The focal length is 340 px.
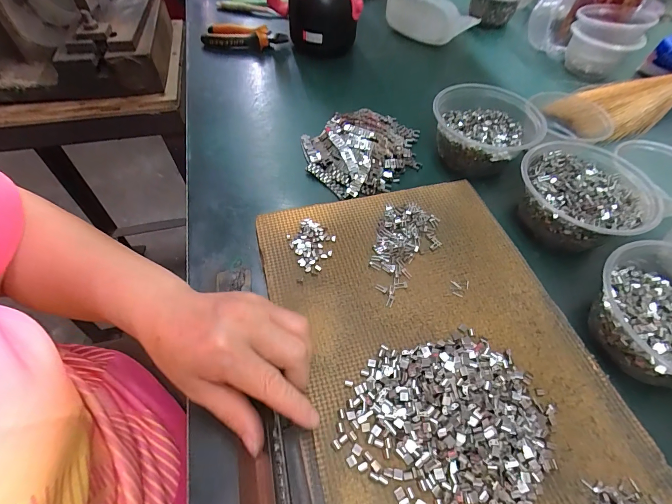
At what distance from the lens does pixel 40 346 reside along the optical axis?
20.2 cm

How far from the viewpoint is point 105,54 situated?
48.0cm

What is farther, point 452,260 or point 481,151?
point 481,151

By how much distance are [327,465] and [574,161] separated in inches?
15.45

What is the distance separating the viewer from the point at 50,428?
180mm

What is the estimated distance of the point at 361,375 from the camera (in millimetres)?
282

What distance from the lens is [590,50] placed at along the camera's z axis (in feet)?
1.849

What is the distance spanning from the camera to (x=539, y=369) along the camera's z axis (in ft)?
0.974

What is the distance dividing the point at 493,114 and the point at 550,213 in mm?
181

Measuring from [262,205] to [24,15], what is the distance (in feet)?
1.512

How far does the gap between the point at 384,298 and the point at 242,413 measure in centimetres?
16.0

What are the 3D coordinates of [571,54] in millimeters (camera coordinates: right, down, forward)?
(399, -336, 583)

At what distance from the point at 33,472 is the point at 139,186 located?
59.92 inches

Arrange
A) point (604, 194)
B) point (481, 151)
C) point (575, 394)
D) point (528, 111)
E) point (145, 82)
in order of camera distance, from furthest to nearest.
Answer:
point (145, 82) > point (528, 111) > point (481, 151) > point (604, 194) > point (575, 394)

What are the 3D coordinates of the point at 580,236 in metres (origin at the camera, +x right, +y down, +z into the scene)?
(0.246, -0.015, 0.346)

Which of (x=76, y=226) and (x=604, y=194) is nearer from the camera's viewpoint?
(x=76, y=226)

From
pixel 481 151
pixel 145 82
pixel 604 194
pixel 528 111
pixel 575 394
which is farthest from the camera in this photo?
pixel 145 82

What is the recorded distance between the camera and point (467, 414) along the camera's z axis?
25.4 cm

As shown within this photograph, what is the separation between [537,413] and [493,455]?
0.196ft

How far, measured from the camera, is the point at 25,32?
0.483 meters

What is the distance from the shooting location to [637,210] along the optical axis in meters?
0.350

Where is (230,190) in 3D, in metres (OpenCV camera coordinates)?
(-0.126, -0.074, 0.411)

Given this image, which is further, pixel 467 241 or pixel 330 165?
pixel 330 165
